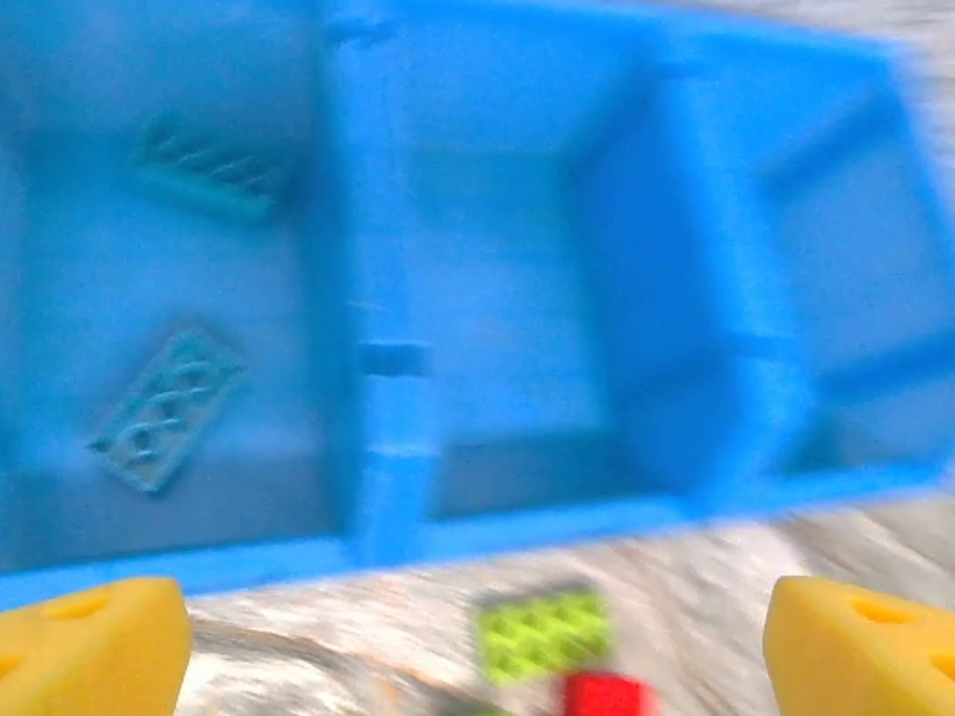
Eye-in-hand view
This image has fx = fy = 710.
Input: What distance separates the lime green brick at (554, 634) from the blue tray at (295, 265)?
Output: roughly 8.6 in
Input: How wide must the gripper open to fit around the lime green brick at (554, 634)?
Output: About 1.4 in across.
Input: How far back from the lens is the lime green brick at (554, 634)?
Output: Estimated at 13.1 in.
